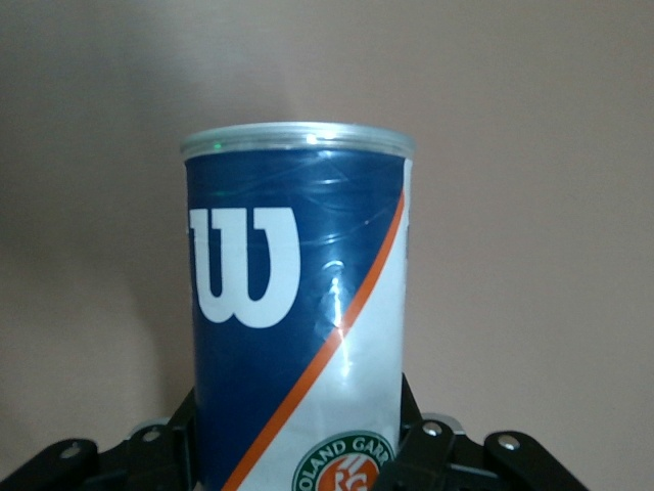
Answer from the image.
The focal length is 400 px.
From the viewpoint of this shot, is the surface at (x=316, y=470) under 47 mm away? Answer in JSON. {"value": false}
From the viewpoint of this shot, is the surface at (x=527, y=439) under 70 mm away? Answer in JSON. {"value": false}
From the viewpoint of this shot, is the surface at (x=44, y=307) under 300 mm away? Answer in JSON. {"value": true}
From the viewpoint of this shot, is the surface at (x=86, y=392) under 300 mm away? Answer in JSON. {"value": true}
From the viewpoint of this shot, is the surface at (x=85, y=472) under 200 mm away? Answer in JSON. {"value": true}
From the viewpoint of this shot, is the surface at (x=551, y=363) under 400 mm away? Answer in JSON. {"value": true}
